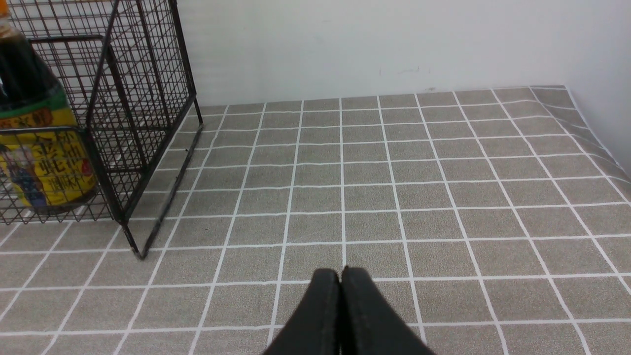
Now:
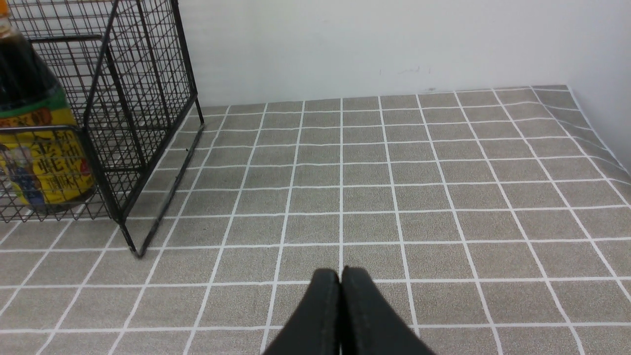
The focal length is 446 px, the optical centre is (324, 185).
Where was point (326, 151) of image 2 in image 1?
[326, 150]
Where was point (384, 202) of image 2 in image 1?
[386, 201]
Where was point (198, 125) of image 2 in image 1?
[197, 125]
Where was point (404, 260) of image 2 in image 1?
[408, 258]
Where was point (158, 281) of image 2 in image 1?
[161, 281]
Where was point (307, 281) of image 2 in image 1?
[309, 281]
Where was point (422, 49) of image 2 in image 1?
[421, 48]
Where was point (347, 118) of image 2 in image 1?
[346, 117]
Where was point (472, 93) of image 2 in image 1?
[470, 92]
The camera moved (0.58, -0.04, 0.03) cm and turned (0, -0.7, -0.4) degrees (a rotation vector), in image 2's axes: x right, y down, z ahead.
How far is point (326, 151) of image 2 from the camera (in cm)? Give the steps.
Match in image 1: (326, 150)
Lens distortion: small
With the camera's turn undone = (326, 150) rotated by (0, 0.7, 0.4) degrees = (332, 150)
Disparity in x = 332 − 326 = 6 px, too small to triangulate
Estimated depth ≈ 46.6 cm
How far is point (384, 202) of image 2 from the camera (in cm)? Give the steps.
Match in image 1: (386, 201)
Lens distortion: small
With the camera's turn undone = (386, 201) rotated by (0, 0.7, 0.4) degrees = (391, 201)
Disparity in x = 391 − 384 = 7 px, too small to triangulate
Estimated depth ≈ 38.9 cm
